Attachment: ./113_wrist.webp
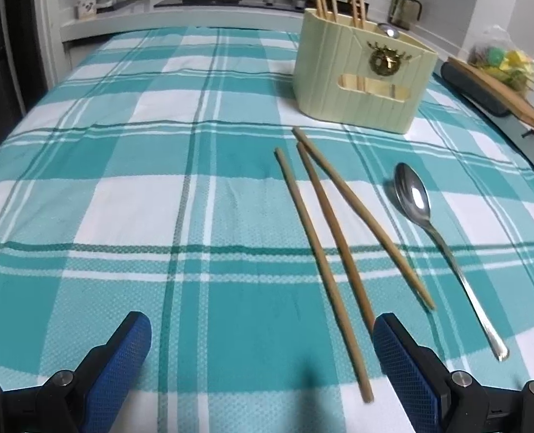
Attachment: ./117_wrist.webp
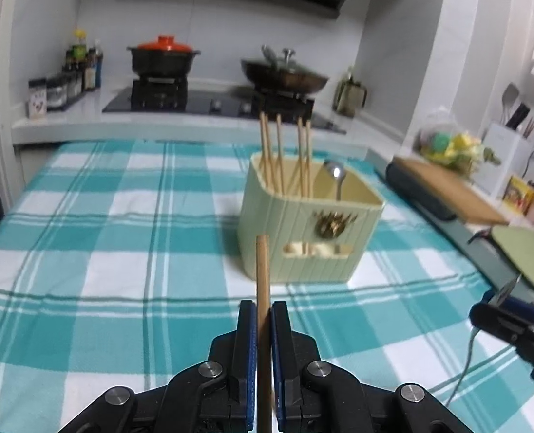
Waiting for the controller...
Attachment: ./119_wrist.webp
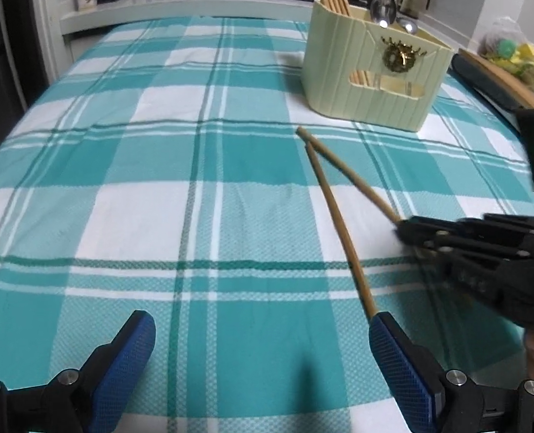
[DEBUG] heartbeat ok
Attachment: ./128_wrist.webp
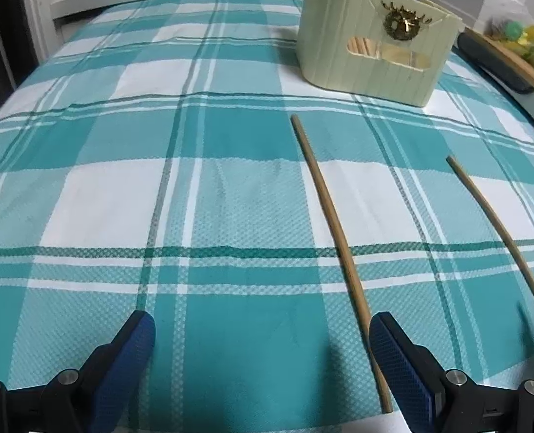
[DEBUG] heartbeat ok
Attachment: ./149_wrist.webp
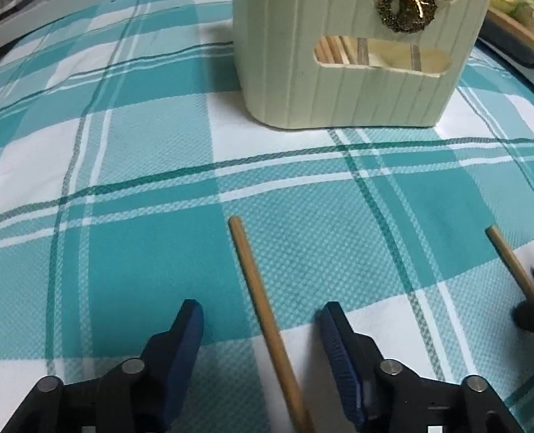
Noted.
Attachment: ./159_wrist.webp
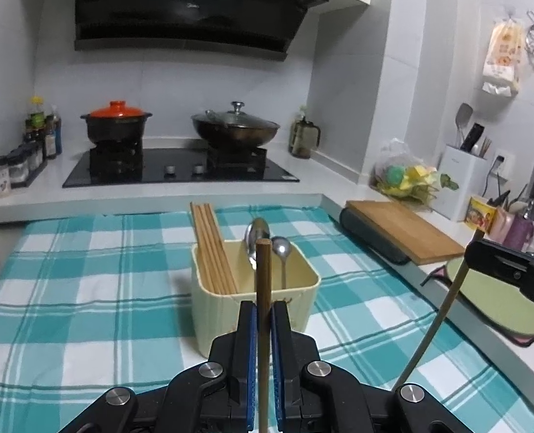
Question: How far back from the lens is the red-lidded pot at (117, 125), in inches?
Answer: 32.4

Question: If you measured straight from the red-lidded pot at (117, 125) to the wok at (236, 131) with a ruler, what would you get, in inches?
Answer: 15.0

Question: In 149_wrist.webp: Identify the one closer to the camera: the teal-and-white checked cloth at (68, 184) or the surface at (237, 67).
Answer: teal-and-white checked cloth at (68, 184)

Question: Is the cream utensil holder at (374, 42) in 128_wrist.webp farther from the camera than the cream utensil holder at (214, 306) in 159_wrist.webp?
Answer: no

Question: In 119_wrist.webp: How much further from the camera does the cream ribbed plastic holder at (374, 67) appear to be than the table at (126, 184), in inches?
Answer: 2.1

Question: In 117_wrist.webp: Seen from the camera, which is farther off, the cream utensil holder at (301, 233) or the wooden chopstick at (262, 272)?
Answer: cream utensil holder

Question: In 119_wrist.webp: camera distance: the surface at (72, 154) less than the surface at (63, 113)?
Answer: yes

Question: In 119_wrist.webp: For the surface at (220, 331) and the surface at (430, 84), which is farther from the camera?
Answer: surface at (430, 84)

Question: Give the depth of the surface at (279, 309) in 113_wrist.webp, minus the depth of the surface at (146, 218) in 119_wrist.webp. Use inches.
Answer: -1.3

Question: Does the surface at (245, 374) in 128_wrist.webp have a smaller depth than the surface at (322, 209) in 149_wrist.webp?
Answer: yes

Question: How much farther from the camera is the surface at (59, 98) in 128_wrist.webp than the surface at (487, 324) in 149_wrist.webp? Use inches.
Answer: 5.4

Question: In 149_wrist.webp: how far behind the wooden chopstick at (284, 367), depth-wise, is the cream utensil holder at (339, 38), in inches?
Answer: 1.3

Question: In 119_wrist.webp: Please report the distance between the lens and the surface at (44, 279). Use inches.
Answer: 6.4

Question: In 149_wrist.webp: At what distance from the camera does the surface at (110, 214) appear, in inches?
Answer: 5.7

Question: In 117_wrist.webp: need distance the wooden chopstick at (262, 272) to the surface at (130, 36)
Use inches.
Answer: 49.1

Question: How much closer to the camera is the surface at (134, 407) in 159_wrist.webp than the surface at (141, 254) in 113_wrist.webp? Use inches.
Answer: 5.0

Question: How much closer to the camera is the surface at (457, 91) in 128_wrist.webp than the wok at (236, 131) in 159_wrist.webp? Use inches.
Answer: 22.1

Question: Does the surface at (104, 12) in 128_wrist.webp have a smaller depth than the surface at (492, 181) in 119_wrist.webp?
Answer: no

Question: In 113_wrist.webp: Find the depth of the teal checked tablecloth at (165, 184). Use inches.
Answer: 9.3

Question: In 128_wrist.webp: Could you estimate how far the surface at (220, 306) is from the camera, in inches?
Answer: 5.7

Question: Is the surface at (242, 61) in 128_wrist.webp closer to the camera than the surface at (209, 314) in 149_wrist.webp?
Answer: no

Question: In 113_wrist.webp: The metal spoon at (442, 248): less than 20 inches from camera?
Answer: yes

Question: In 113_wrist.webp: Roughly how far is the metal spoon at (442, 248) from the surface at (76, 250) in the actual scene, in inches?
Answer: 11.5

